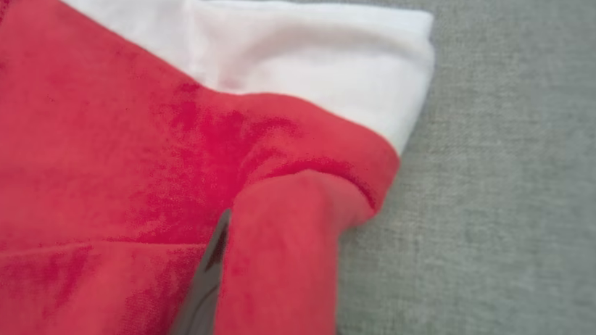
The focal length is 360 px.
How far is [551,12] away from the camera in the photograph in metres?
0.142

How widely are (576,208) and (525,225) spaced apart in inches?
0.52

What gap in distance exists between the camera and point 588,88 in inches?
4.68

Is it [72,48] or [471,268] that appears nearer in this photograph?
[471,268]

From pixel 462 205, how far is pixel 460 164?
0.013 meters

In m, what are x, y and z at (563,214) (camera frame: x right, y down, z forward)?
(0.064, 0.012, 0.097)

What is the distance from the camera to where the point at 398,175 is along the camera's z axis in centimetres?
10.7

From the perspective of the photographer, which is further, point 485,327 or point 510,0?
point 510,0

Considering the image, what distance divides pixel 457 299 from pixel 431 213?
2.2 centimetres

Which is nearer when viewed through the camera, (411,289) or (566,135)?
(411,289)

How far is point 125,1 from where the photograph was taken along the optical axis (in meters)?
0.149

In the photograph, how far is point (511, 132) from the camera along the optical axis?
11.2 centimetres

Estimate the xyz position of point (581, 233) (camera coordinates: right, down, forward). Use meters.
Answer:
(0.067, 0.016, 0.093)

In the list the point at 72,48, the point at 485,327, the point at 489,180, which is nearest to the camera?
the point at 485,327

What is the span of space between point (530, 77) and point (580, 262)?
0.060 metres

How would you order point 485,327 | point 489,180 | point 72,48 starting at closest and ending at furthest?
point 485,327, point 489,180, point 72,48

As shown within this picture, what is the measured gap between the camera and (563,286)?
8.7cm

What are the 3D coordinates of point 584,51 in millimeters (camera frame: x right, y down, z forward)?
(91, -37, 129)

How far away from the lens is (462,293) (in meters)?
0.088

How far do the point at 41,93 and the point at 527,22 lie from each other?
17.9 cm

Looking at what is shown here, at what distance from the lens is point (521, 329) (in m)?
0.083

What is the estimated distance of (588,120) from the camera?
0.112 m

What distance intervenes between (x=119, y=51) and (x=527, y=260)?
152 millimetres
